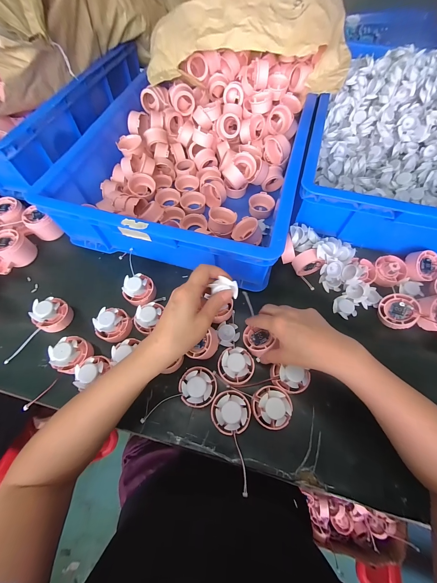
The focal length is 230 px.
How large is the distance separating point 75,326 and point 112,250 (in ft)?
0.52

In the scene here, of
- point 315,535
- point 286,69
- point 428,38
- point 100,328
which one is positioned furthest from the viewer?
point 428,38

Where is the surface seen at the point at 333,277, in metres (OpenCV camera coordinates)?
(0.209, -0.025, 0.416)

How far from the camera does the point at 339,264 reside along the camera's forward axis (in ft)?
1.34

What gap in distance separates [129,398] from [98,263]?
0.978 ft

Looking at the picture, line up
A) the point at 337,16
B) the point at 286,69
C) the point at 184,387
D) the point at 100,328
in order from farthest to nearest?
1. the point at 286,69
2. the point at 337,16
3. the point at 100,328
4. the point at 184,387

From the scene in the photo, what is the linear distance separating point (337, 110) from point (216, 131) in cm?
26.4

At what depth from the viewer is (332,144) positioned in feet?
1.65

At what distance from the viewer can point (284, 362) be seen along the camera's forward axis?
1.014 ft

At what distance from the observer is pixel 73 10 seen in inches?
18.34

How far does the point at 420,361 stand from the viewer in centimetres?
36.8

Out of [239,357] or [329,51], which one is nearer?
[239,357]

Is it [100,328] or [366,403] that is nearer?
[366,403]

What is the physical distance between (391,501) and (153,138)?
28.99 inches

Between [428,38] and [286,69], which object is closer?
[286,69]

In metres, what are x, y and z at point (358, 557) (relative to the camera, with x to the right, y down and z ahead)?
(0.389, 0.736, 0.631)

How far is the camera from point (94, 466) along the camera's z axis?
0.88m

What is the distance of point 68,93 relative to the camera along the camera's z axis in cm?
48.6

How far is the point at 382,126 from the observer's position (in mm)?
497

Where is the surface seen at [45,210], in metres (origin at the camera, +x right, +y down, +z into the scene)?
(-0.284, -0.134, 0.374)

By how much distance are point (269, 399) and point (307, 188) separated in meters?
0.33

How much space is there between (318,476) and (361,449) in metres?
0.07

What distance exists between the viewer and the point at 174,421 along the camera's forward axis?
0.33 metres
